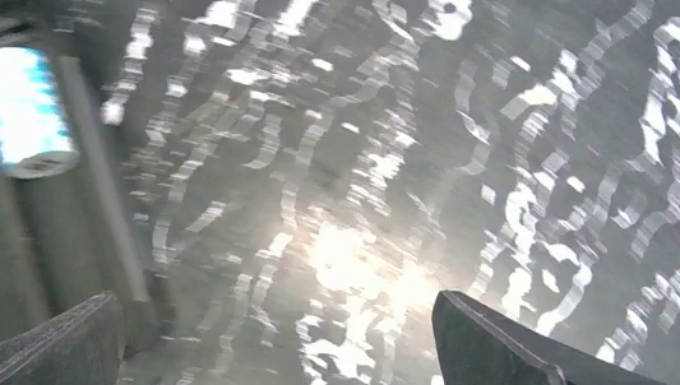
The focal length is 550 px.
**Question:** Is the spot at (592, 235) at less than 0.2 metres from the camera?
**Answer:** No.

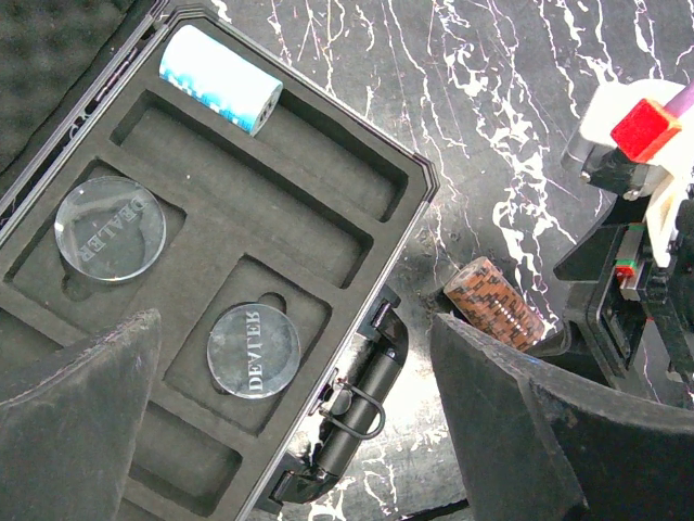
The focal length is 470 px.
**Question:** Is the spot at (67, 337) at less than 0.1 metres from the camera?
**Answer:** No.

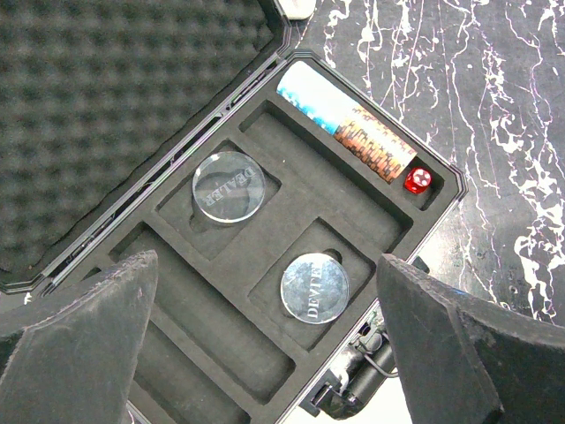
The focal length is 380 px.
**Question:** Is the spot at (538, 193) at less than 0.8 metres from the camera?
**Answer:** Yes.

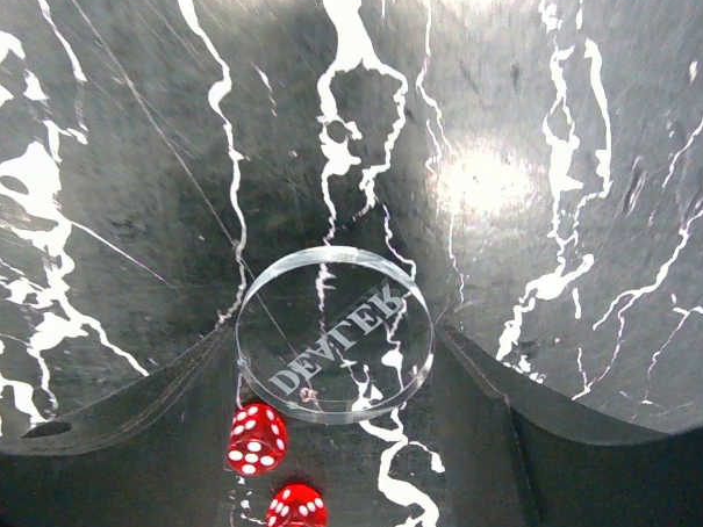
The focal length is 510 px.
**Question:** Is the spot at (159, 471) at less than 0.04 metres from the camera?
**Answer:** No.

